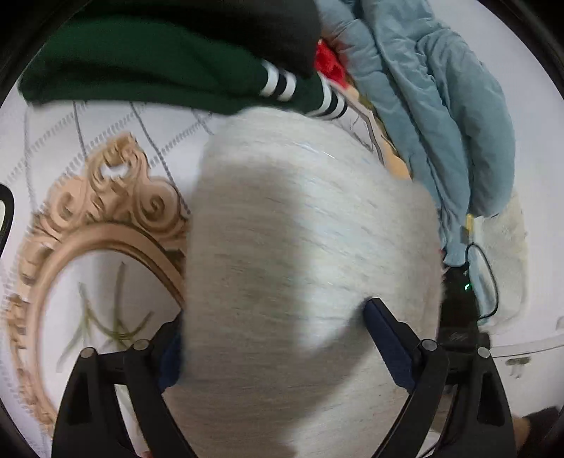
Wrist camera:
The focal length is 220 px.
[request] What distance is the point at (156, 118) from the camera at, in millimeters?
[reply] Roughly 117 mm.
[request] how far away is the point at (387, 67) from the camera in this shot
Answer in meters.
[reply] Somewhere near 0.313 m.
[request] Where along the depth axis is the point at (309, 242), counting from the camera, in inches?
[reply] That's 4.2 in.
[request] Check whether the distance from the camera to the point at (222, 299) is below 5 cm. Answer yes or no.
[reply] No
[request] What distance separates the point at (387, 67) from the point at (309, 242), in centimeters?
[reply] 46.9 cm
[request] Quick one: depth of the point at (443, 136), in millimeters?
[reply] Approximately 336 mm.
